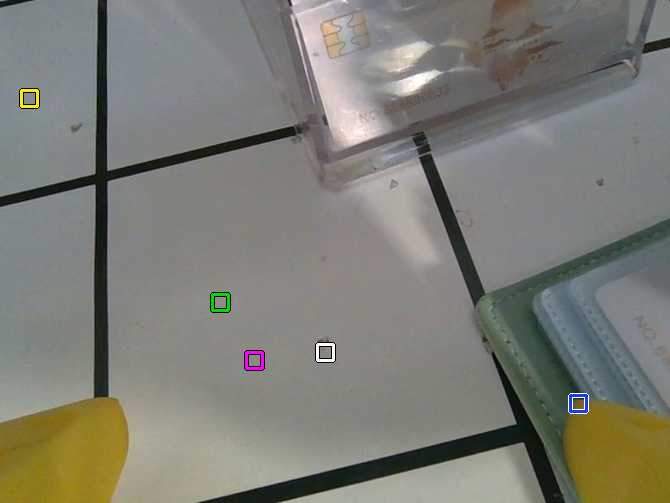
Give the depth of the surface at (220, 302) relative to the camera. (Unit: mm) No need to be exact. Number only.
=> 120
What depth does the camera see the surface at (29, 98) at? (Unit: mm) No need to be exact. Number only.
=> 160
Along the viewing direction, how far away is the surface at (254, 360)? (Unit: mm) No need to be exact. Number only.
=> 113
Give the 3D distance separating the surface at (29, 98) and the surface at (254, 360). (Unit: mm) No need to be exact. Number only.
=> 131
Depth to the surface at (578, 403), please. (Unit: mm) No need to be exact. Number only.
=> 89
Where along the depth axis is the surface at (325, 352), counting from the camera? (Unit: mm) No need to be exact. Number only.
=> 112
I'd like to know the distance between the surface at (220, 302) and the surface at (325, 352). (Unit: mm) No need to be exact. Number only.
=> 32
